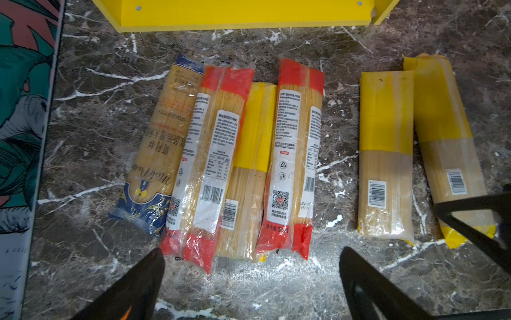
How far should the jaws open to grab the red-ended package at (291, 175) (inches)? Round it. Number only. 3
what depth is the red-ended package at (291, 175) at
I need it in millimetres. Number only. 260
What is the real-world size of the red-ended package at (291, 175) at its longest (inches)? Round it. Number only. 10
